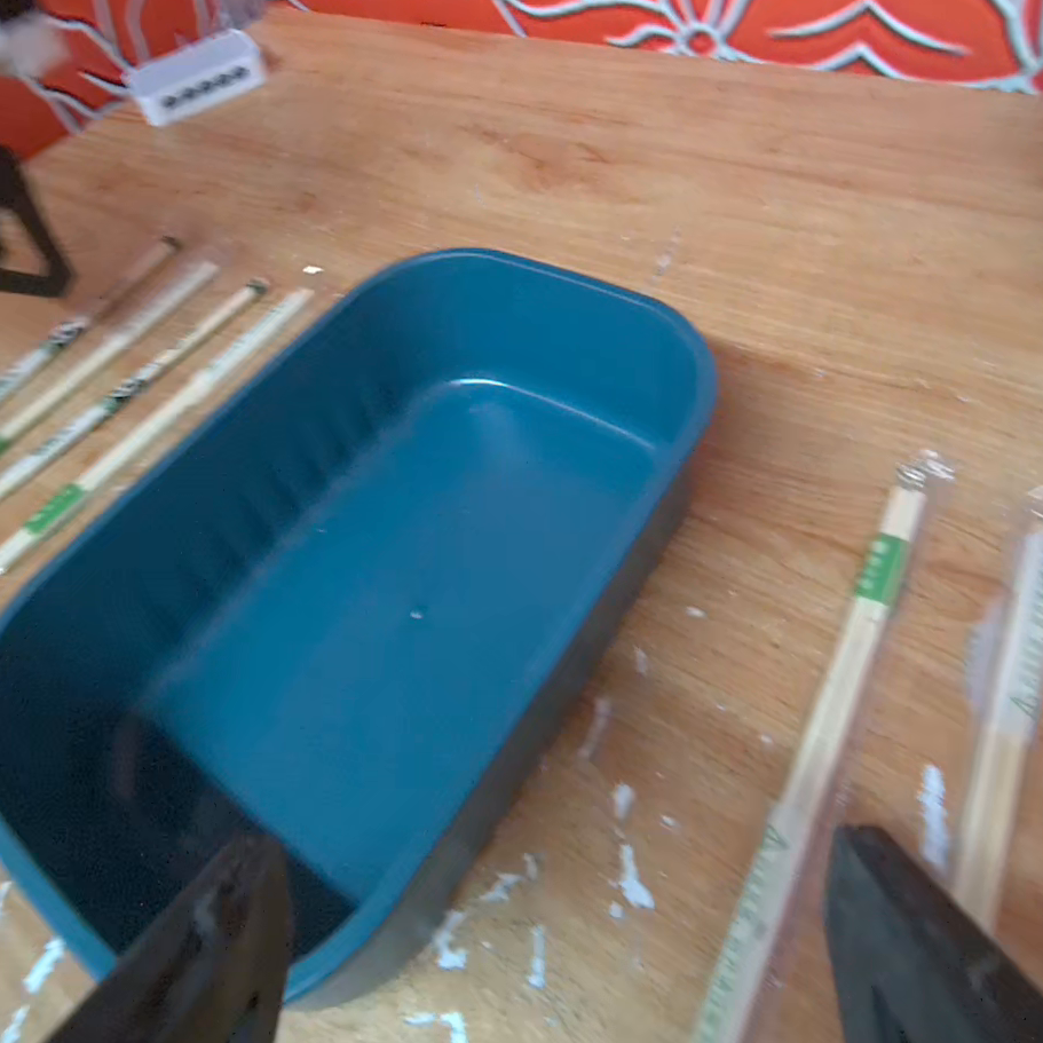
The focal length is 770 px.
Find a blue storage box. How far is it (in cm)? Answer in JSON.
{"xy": [300, 653], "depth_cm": 28.7}
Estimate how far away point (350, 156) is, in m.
0.55
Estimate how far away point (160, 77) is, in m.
0.65
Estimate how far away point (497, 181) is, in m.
0.49
